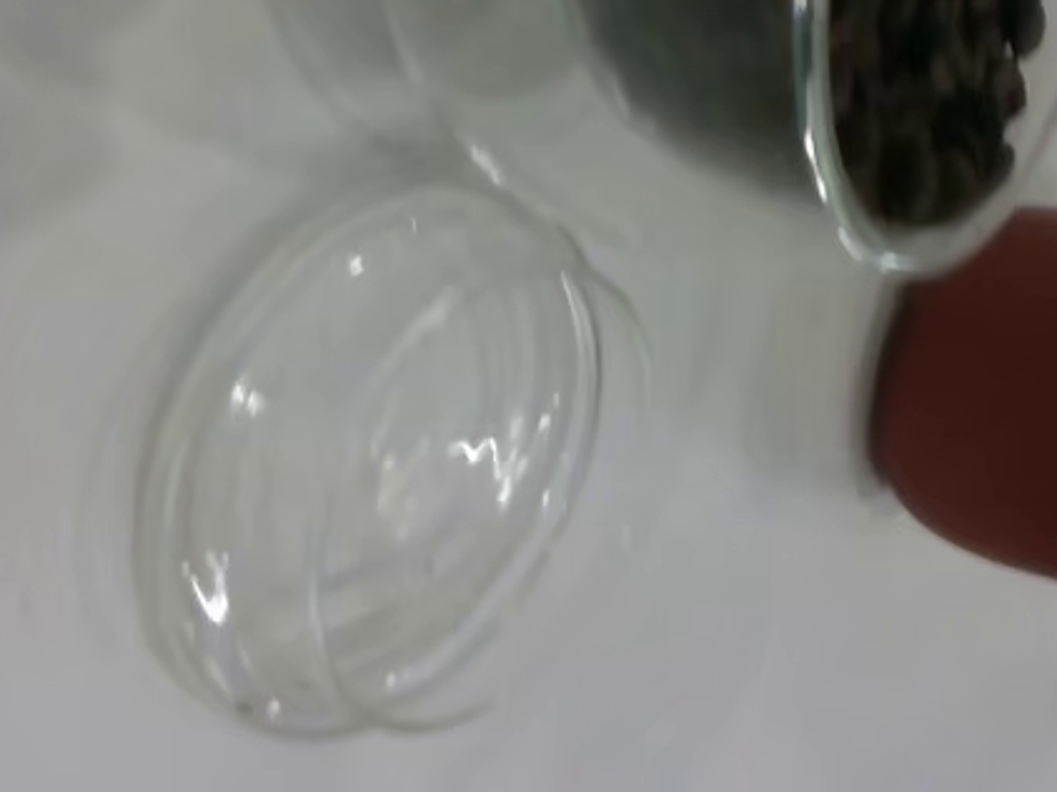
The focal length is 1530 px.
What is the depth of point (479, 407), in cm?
25.8
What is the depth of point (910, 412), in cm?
37.6
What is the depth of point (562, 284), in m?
0.269
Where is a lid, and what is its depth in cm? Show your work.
Location: (376, 429)
Endpoints: (260, 722), (478, 188)
Size in the image = √((478 - 260)² + (722 - 188)²) = 577 px
Physical size ≈ 8.8 cm
Depth = focal length × physical size / size in the image = 1530 × 8.8 / 577 = 23.3 cm
